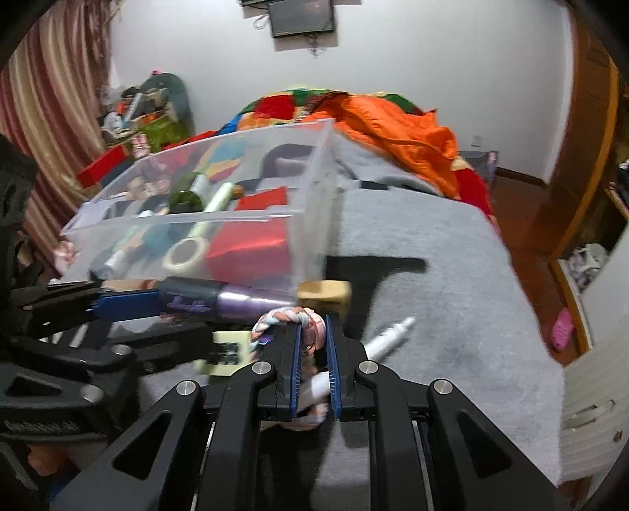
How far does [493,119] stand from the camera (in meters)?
1.170

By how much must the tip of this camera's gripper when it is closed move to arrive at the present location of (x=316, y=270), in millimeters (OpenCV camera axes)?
(3, -31, 8)

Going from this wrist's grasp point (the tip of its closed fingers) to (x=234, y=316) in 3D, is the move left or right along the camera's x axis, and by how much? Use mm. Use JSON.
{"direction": "left", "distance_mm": 42}

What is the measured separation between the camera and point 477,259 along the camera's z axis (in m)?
0.163

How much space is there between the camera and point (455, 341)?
0.119 metres

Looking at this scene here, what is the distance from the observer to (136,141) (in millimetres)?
901

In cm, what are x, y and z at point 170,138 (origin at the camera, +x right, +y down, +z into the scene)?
(-102.7, -90.5, 141.2)

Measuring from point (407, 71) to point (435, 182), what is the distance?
139.2 cm

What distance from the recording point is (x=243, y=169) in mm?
247

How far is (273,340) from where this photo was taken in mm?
100

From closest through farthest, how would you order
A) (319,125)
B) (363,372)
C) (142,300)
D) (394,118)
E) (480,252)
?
(363,372) → (142,300) → (480,252) → (319,125) → (394,118)

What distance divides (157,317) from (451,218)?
268mm

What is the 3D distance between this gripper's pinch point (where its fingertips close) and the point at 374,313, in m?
0.041

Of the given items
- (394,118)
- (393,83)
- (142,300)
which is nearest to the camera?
(142,300)

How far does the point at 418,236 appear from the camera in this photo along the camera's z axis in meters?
0.178

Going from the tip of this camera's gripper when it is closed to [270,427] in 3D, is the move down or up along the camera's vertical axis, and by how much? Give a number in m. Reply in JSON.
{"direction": "down", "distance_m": 0.047}

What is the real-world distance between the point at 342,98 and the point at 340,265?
43.4 centimetres

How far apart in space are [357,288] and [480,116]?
192.0 centimetres

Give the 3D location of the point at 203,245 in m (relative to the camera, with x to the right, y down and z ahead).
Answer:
(-0.055, -0.008, 0.118)

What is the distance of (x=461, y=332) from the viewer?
0.122 m

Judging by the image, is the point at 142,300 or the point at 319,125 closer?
the point at 142,300

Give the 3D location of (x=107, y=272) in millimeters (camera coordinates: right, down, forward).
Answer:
(-195, 11, 174)

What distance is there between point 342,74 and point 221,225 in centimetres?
168.0

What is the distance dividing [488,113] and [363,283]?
194.3 cm

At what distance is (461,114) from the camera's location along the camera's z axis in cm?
124.3

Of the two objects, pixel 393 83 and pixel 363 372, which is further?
pixel 393 83

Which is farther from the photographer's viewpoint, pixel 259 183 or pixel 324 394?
pixel 259 183
